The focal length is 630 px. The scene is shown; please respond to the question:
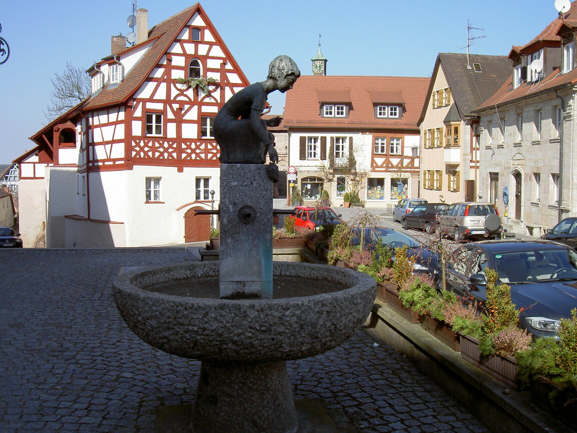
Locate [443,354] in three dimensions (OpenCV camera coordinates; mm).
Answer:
(1472, 1308, 6009)

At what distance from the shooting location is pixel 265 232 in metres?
4.97

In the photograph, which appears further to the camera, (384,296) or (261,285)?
(384,296)

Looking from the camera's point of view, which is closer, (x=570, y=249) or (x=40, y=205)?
(x=570, y=249)

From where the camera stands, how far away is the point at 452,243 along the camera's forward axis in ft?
38.4

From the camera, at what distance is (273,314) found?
3.89 metres

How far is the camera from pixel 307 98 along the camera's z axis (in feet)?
165

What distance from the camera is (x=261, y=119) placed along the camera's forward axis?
17.0ft

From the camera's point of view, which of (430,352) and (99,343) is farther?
(99,343)

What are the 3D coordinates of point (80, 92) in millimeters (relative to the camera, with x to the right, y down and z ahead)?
(-14838, -8870, 45093)

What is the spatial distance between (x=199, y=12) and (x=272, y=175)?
26443mm

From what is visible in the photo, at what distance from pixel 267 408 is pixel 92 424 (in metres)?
1.55

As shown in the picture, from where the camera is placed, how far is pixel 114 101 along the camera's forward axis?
2892cm

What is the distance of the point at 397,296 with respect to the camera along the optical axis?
26.1ft

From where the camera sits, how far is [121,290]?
4.33 metres

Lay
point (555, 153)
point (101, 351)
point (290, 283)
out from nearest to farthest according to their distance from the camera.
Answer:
point (290, 283) < point (101, 351) < point (555, 153)

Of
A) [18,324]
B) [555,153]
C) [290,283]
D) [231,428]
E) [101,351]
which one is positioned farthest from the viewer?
[555,153]

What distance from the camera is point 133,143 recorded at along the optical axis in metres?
29.1

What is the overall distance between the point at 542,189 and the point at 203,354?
2671 cm

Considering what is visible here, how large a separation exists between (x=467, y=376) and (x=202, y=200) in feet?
83.7

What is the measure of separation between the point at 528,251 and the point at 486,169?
2651 cm

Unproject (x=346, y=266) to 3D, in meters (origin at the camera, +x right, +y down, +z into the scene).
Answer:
(0.98, 0.85, 10.74)

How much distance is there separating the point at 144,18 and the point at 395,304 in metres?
30.1
